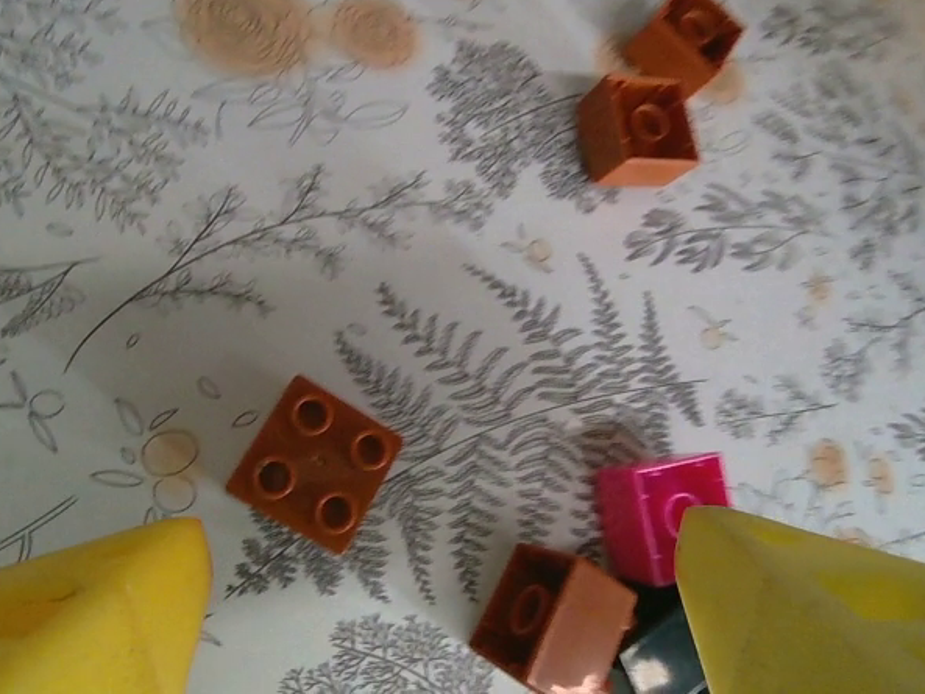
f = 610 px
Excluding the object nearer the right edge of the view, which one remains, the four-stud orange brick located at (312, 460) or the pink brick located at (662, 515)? the four-stud orange brick
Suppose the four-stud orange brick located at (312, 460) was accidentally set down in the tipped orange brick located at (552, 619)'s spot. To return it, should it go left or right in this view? left
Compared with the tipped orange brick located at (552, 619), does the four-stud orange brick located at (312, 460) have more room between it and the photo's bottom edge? yes
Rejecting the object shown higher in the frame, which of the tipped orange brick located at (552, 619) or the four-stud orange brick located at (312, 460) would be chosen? the tipped orange brick
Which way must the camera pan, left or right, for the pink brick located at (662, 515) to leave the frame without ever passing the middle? left
